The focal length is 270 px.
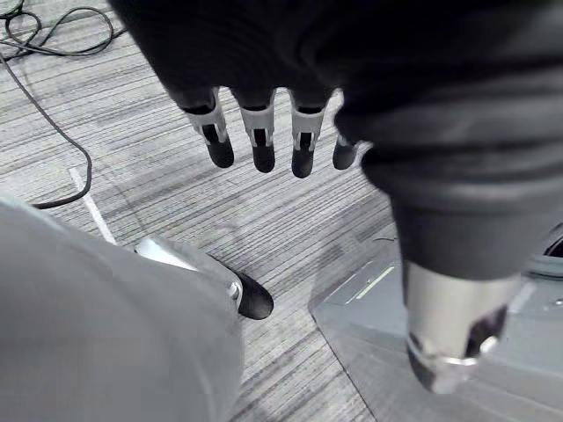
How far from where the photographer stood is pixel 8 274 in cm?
9.4

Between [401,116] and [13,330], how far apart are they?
5.26 inches

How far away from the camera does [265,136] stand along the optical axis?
0.165m

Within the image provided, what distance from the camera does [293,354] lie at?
0.531 meters

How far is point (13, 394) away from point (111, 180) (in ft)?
1.728

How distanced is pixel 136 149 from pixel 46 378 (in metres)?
0.549

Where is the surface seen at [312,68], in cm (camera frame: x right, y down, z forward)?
(0.6, -3.8, 6.7)

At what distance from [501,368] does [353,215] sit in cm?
46.3

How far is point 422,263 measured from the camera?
0.071m

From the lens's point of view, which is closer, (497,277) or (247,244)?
(497,277)

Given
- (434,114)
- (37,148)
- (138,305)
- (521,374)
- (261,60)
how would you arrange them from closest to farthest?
(434,114)
(261,60)
(138,305)
(521,374)
(37,148)

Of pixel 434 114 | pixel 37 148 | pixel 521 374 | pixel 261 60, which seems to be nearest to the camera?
pixel 434 114

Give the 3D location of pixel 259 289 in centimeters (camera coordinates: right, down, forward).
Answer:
(-5.7, 13.6, 51.2)

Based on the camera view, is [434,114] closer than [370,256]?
Yes

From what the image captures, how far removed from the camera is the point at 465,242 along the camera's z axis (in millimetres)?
60

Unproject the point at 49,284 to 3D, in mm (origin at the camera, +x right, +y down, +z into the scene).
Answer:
(-96, 26, 106)

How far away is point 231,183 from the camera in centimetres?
58.3

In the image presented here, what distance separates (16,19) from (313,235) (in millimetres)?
783

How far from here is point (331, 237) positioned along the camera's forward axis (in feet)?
2.021

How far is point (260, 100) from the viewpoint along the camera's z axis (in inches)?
4.77

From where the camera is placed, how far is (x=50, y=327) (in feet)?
0.322

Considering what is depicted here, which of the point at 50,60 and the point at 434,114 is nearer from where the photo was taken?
the point at 434,114

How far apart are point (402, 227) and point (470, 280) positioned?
0.83 inches
